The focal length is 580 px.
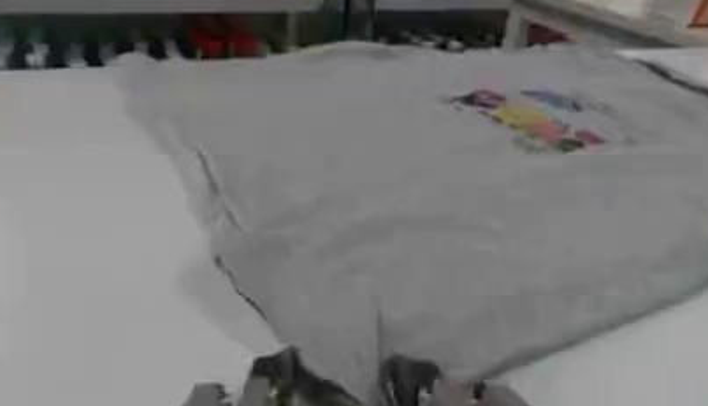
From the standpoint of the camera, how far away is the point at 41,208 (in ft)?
0.961

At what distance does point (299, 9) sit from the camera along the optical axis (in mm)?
1327

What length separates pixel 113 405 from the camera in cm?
19.3

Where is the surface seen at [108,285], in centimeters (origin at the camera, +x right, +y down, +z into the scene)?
(-10.8, 3.6, 24.5)

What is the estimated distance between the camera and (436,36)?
1.524m

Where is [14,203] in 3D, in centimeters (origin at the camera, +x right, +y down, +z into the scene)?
(-17.9, 0.0, 29.3)

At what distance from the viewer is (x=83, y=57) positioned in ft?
3.962

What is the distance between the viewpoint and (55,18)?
1.212 m

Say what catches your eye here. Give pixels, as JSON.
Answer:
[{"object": "grey T-shirt", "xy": [503, 183]}]

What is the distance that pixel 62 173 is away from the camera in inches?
12.79

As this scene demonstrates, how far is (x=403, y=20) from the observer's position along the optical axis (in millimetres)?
1497

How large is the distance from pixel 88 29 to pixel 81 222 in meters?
1.120
